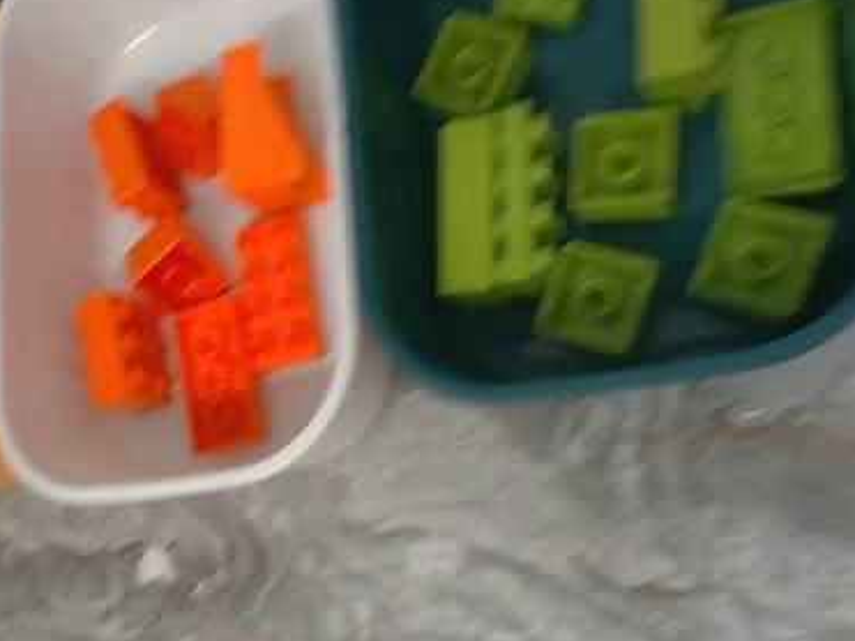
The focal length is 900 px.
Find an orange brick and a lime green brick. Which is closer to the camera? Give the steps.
Orange brick: at (123, 344), depth ≈ 38.1 cm
Lime green brick: at (763, 252), depth ≈ 28.6 cm
Compare the depths: 28.6 < 38.1
Closer to the camera: lime green brick
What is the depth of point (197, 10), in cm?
40.6
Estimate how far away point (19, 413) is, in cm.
37.2
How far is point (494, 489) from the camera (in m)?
0.339
